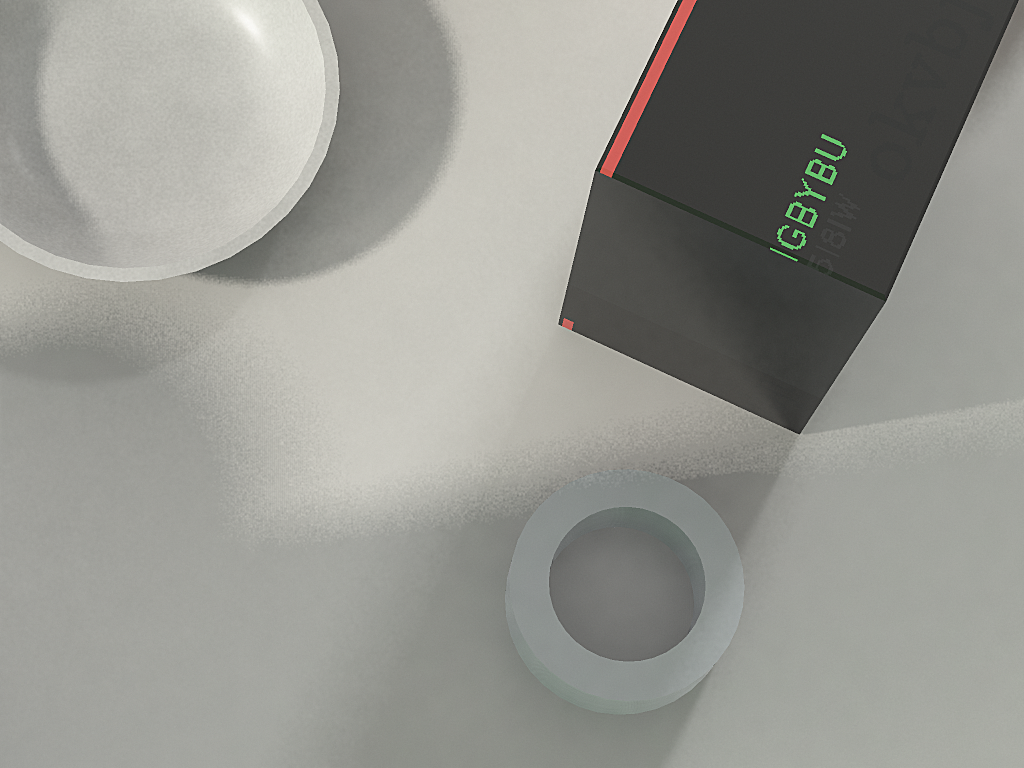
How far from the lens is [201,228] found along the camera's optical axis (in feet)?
1.74

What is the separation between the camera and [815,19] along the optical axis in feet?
1.50

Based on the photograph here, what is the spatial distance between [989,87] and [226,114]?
0.561 feet

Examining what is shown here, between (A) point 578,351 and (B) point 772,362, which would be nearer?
(B) point 772,362

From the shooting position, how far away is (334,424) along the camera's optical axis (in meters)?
0.53

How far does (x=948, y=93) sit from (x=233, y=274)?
0.17m

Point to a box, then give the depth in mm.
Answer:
(773, 187), 446 mm

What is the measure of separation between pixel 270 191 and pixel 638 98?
110 millimetres

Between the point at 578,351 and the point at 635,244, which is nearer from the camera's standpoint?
the point at 635,244

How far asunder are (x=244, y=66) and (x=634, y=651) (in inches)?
6.06

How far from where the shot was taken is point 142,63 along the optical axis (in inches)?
21.42

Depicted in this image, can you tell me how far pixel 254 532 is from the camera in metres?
0.52

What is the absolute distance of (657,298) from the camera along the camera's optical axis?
1.618 ft

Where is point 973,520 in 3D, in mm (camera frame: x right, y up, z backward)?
(99, -29, -530)

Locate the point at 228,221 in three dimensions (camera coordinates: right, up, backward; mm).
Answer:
(-61, 35, -529)

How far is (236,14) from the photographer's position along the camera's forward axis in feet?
1.79

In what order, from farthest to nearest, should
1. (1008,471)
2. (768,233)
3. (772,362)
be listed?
(1008,471), (772,362), (768,233)

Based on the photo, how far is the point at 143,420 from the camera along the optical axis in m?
0.53
